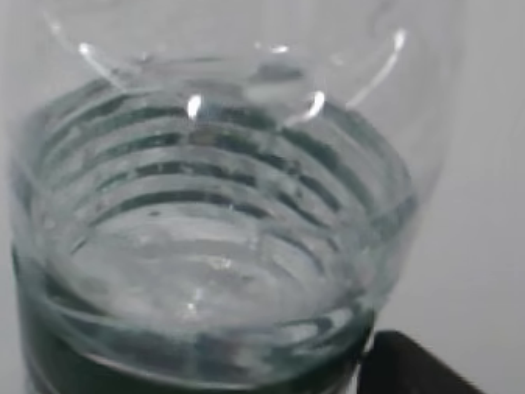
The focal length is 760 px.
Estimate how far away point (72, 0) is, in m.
0.340
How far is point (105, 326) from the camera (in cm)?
9.7
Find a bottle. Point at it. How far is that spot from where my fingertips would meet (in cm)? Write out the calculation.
Where the fingertips would meet: pixel (142, 359), depth ≈ 12.1 cm
Bottle: pixel (237, 24), depth ≈ 33.3 cm
Ahead = object depth − fingertip depth = 33.3 − 12.1 = 21.2 cm
Right of the fingertips ≈ 3.9 cm
Down from the fingertips ≈ -10.2 cm
Total distance = √(ahead² + right² + down²) = √(21.2² + 3.9² + (-10.2)²) = 23.8 cm
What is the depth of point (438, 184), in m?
0.257
